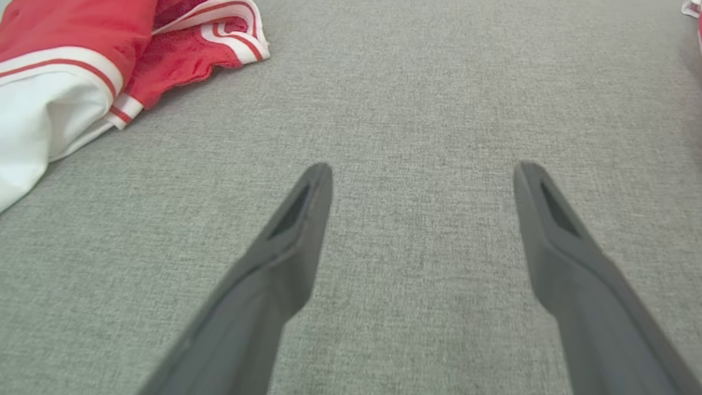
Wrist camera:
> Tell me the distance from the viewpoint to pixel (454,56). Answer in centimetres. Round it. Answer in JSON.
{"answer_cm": 28}
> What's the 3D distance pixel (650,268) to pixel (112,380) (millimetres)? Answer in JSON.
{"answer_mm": 206}
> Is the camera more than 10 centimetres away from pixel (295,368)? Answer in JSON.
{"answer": true}
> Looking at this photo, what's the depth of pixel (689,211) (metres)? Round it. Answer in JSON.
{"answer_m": 0.18}
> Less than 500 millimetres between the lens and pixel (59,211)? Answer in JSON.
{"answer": true}
